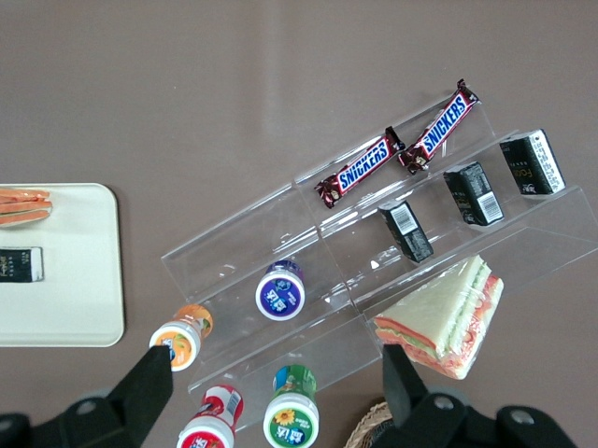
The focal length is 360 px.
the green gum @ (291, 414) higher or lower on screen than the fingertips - lower
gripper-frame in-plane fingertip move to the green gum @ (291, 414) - left 0.3 centimeters / down 15.8 centimeters
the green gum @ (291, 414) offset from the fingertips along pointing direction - 17.8 centimeters
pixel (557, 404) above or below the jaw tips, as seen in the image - below
